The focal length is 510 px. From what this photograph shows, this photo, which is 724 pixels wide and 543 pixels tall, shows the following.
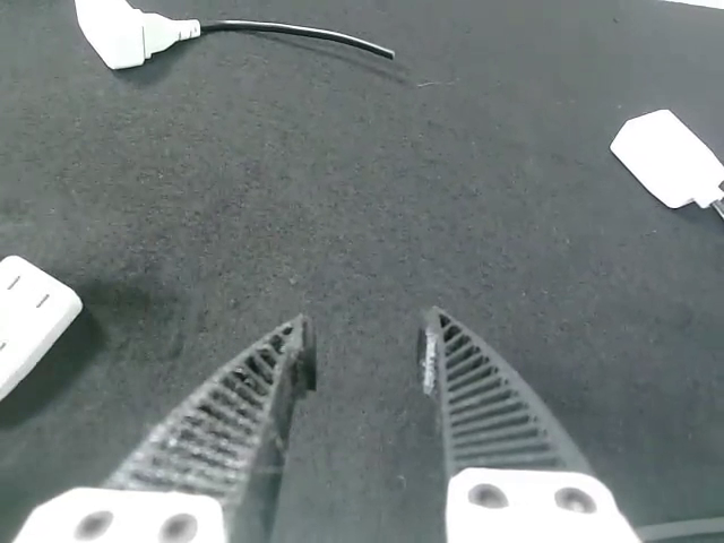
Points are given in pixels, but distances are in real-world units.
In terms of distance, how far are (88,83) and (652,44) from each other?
1.105 feet

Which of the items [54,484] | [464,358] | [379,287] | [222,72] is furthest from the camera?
[222,72]

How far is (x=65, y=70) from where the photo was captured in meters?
0.291

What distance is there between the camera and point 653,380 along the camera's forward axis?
0.203 meters

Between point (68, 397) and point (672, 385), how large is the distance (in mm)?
231

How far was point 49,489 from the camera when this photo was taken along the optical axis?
0.573ft

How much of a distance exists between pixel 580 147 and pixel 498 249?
8.4 cm

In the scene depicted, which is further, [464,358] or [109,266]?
[109,266]

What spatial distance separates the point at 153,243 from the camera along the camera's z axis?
0.229 m

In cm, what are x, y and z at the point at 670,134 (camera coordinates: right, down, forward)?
(15.3, -6.3, 25.0)

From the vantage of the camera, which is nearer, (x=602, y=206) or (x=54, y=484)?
(x=54, y=484)

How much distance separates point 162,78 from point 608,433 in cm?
27.9

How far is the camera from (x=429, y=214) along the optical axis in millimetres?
243

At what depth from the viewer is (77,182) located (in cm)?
24.7

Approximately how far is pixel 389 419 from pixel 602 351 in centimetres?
9.2

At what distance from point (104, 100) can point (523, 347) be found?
247 millimetres

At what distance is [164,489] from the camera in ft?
0.270

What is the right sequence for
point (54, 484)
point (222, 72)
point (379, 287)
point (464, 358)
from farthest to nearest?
point (222, 72) → point (379, 287) → point (54, 484) → point (464, 358)

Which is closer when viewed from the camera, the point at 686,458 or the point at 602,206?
the point at 686,458

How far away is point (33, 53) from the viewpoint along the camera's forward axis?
0.980ft

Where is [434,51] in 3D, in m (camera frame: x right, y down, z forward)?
(0.048, -0.127, 0.310)

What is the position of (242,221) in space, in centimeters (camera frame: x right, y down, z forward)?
(-5.2, -2.0, 23.7)

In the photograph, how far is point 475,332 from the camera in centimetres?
21.1
